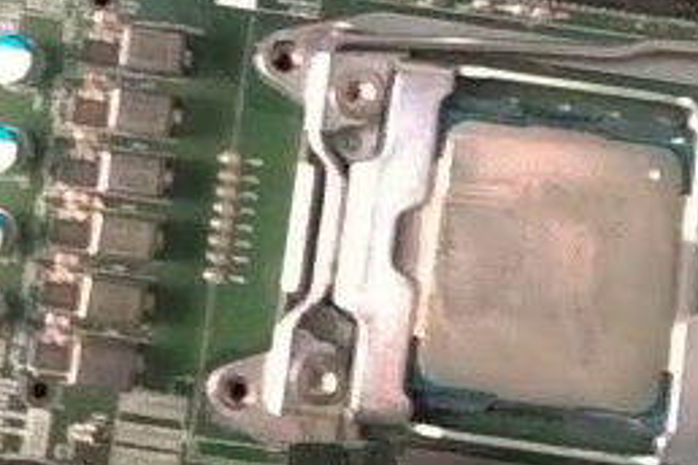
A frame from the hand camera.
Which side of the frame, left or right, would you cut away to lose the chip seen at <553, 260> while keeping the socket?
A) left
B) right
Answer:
B
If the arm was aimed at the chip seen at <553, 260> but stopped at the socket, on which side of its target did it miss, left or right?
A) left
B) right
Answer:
A
